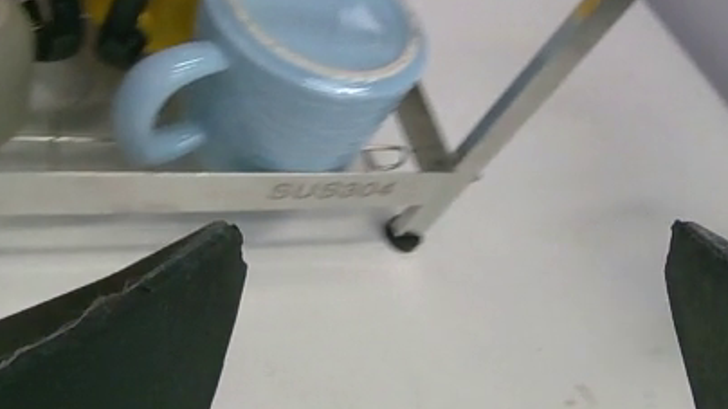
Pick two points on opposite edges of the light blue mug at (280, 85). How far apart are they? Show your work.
True size ≈ 8.8 cm
Endpoints: (196, 24), (363, 145)
Apparent size = √((363 - 196)² + (145 - 24)²) = 206 px
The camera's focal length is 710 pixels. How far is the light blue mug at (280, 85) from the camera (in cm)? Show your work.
Depth = focal length × true size / apparent size = 710 × 8.8 / 206 = 30.3 cm
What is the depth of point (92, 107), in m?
0.370
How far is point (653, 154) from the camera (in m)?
0.676
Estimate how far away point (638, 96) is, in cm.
73.9
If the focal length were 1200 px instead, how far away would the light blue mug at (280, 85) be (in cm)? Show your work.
Depth = focal length × true size / apparent size = 1200 × 8.8 / 206 = 51.3 cm
